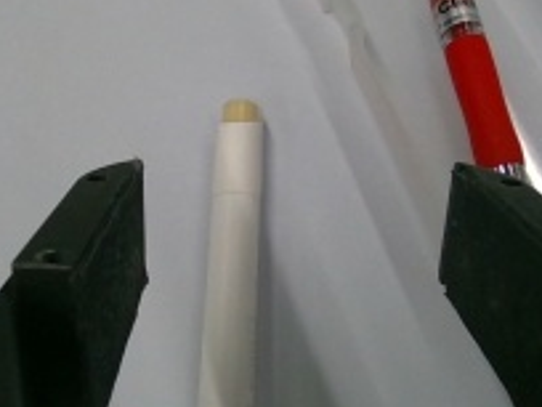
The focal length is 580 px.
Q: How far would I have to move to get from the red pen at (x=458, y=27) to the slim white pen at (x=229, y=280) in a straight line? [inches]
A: ~3.6 inches.
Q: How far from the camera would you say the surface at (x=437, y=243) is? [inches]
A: ~5.9 inches.
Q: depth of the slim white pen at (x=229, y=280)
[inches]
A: ~5.6 inches.
